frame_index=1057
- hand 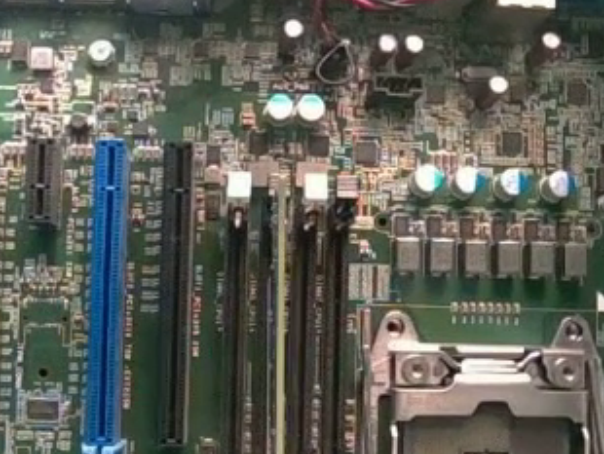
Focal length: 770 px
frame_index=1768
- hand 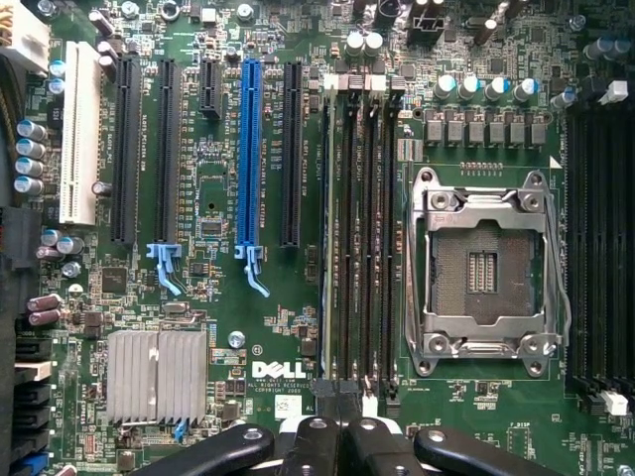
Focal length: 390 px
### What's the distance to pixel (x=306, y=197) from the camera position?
19.8 cm

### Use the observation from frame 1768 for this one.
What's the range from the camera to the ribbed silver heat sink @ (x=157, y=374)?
18.7 cm

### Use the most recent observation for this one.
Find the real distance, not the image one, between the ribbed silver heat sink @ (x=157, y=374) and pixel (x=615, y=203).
24.4 cm

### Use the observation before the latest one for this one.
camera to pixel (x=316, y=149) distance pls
24.3 cm

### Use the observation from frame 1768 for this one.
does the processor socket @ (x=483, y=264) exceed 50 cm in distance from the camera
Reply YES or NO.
NO

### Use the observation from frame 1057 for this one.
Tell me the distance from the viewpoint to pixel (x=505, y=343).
24.1 cm

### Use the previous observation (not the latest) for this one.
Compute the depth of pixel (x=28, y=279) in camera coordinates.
22.9 cm

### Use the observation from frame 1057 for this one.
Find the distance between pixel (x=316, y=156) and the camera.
24.3 cm

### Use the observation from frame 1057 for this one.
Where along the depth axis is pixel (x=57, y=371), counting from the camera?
22.6 cm

